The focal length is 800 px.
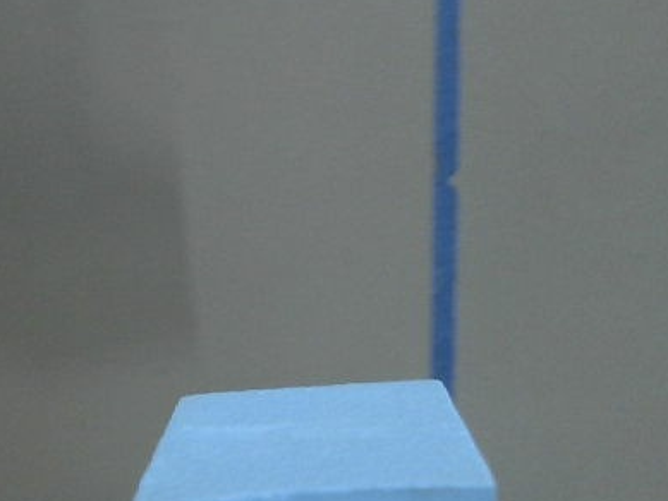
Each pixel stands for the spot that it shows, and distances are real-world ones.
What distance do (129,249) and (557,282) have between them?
0.17 metres

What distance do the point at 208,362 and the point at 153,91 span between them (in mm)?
101

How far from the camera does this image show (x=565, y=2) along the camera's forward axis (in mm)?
312

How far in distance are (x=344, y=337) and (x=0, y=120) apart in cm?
14.8

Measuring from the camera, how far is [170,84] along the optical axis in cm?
28.3

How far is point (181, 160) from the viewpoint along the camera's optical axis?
0.29 m

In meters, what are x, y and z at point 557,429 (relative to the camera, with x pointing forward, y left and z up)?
(0.326, -0.088, -0.071)

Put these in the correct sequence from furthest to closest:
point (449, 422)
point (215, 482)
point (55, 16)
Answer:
point (55, 16) → point (449, 422) → point (215, 482)

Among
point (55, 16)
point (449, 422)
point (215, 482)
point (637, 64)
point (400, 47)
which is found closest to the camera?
point (215, 482)

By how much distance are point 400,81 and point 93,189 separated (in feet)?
0.40

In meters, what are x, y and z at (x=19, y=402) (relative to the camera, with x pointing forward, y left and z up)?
(0.281, 0.113, -0.055)

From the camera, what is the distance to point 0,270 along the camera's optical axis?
10.85 inches

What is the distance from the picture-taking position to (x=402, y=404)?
0.18 m

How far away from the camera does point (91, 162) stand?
0.28m

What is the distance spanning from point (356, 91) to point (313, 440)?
0.17 m

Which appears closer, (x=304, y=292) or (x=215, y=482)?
(x=215, y=482)

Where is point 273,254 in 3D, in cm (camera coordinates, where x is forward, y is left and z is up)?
(29.6, 2.2, -0.2)

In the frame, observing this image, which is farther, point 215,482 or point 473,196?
point 473,196

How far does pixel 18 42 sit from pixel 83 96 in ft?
0.10

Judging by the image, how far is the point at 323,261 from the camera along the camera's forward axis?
0.30 m

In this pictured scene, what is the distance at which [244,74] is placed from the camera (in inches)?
11.36

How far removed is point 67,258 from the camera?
28.0 cm

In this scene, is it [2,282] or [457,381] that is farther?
[457,381]
